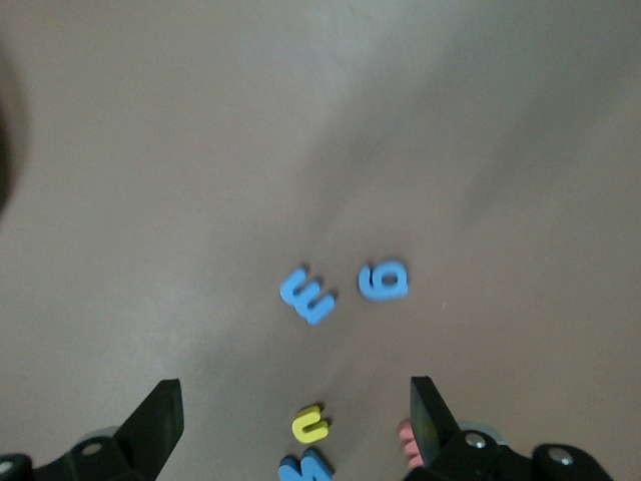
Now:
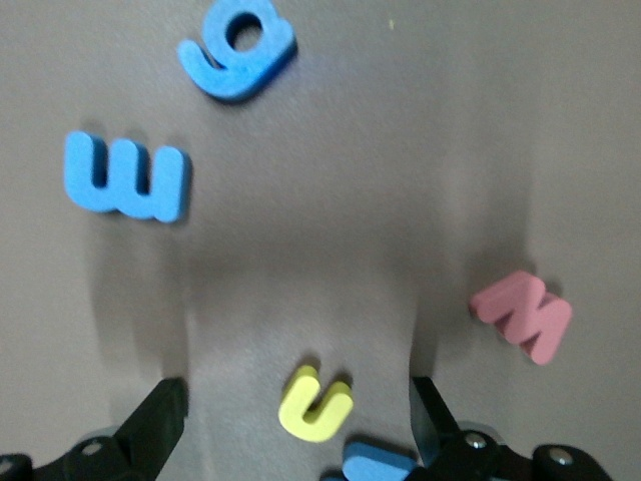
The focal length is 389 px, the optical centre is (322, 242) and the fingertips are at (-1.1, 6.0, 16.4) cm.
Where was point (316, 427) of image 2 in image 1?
[305, 435]
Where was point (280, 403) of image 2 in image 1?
[295, 418]
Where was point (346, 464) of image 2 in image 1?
[303, 458]
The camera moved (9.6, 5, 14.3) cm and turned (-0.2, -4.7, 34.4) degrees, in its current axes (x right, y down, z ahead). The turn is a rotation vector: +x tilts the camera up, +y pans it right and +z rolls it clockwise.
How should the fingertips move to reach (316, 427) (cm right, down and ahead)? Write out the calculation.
Match in image 1: (305, 435)
Lens distortion: small
Corrected for the turn = (305, 435) rotated by (0.2, 4.7, -34.4) degrees = (448, 402)
Parallax in x = 448 − 316 = 132 px
Pixels from centre = 448 − 322 = 126 px
Depth = (focal length × move right − pixels from centre × move ahead) ÷ parallax = (389 × 9.6 − 126 × 14.3) ÷ 132 = (3734.4 − 1801.8) ÷ 132 = 1932.6 ÷ 132 = 14.6 cm
Right of the camera = (x − centre x) × depth ÷ focal length = (316 − 322) × 14.6 ÷ 389 = -0.2 cm
Down from the camera = (y − centre y) × depth ÷ focal length = (427 − 242) × 14.6 ÷ 389 = 6.9 cm
From the fingertips = (right, down, depth) − fingertips = (-0.2, 6.9, 14.6) − (-1.1, 6.0, 16.4) = (0.9, 0.9, -1.8) cm
Is that point where the fingertips would close? yes
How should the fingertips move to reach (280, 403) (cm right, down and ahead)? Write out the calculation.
Match in image 1: (295, 418)
Lens distortion: small
Corrected for the turn = (295, 418) rotated by (0.2, 4.7, -34.4) degrees = (430, 393)
Parallax in x = 430 − 280 = 150 px
Pixels from centre = 430 − 322 = 108 px
Depth = (focal length × move right − pixels from centre × move ahead) ÷ parallax = (389 × 9.6 − 108 × 14.3) ÷ 150 = (3734.4 − 1544.4) ÷ 150 = 2190 ÷ 150 = 14.6 cm
Right of the camera = (x − centre x) × depth ÷ focal length = (280 − 322) × 14.6 ÷ 389 = -1.6 cm
Down from the camera = (y − centre y) × depth ÷ focal length = (403 − 242) × 14.6 ÷ 389 = 6.0 cm
From the fingertips = (right, down, depth) − fingertips = (-1.6, 6.0, 14.6) − (-1.1, 6.0, 16.4) = (-0.5, 0.0, -1.8) cm
Is that point where the fingertips would close? yes
